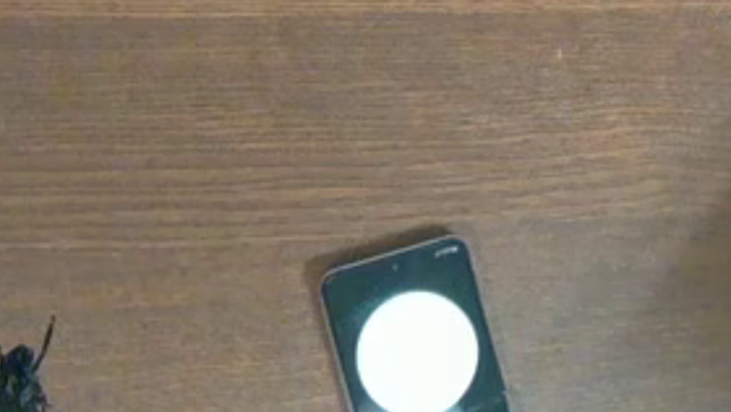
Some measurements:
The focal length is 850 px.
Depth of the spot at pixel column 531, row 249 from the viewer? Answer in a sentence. The estimated depth of the spot at pixel column 531, row 249 from the camera is 0.412 m.
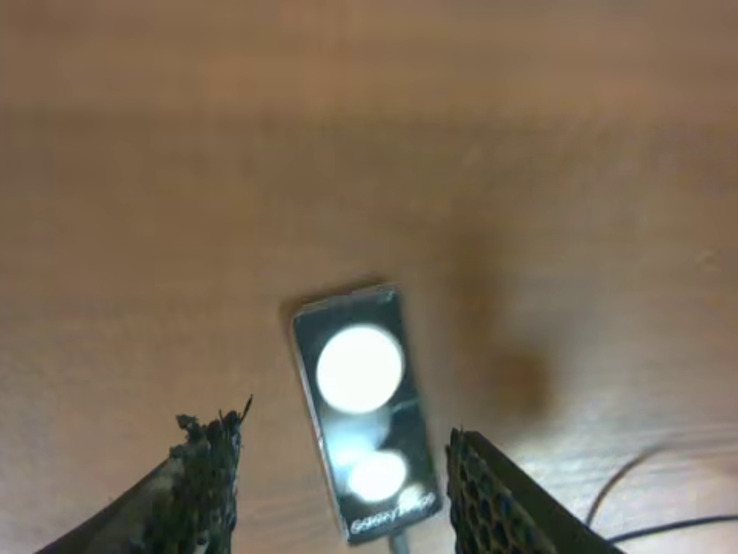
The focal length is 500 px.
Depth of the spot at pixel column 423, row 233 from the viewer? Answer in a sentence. The estimated depth of the spot at pixel column 423, row 233 from the camera is 0.329 m.
